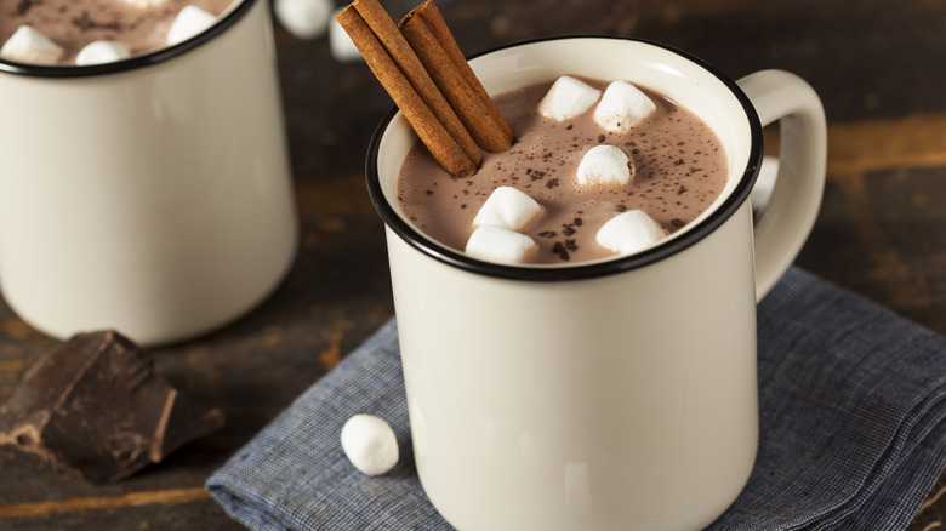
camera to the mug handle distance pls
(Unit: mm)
Around 453 mm.
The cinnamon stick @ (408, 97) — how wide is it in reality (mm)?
Around 10 mm.
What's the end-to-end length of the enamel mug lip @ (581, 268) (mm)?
Around 78 mm.
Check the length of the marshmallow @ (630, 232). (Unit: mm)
Around 14 mm.
